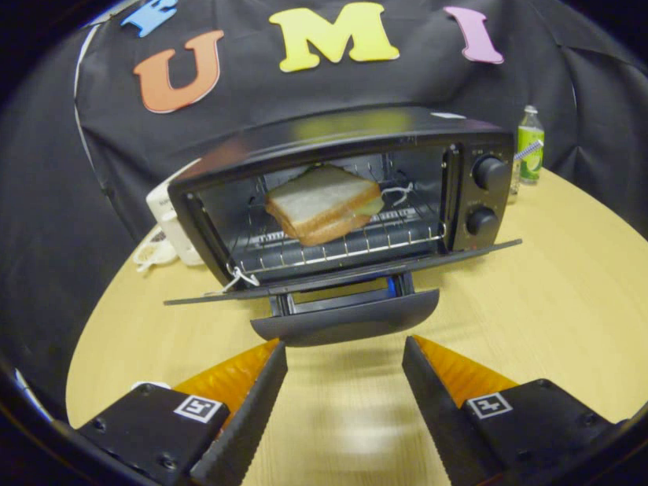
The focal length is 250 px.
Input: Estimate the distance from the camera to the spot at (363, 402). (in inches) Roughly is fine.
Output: 7 in
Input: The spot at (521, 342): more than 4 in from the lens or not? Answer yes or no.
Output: Yes
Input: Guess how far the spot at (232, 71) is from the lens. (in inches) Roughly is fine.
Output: 20 in
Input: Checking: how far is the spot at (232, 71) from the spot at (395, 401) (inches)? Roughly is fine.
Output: 34 in
